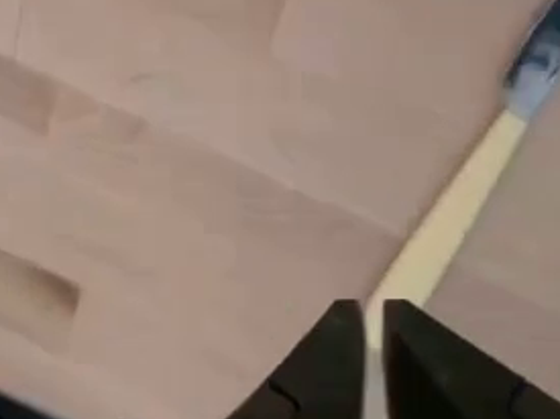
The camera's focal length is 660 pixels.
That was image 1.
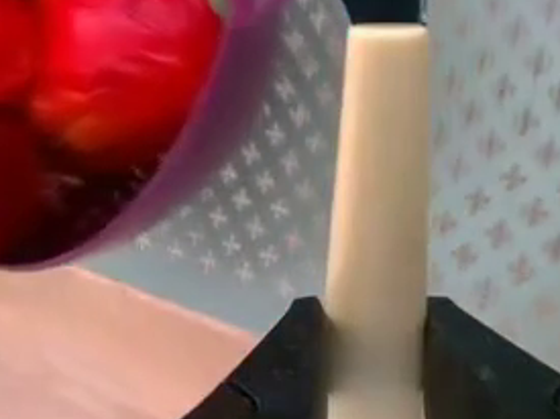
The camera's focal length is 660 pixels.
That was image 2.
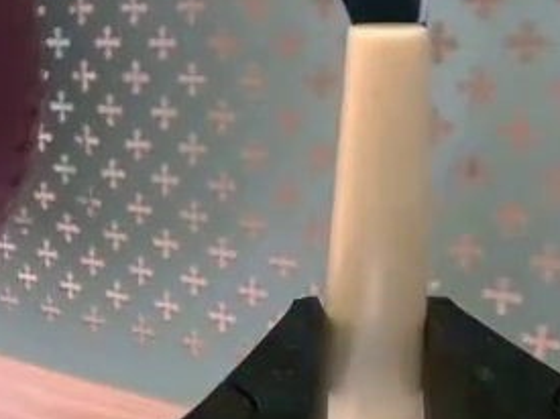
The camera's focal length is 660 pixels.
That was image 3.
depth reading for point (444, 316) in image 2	10 cm
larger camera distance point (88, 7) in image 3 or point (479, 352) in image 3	Point (88, 7) in image 3
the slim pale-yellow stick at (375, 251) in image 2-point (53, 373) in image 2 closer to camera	The slim pale-yellow stick at (375, 251) in image 2
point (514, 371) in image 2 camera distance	8 cm
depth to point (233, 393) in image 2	7 cm
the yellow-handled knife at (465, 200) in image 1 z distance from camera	25 cm
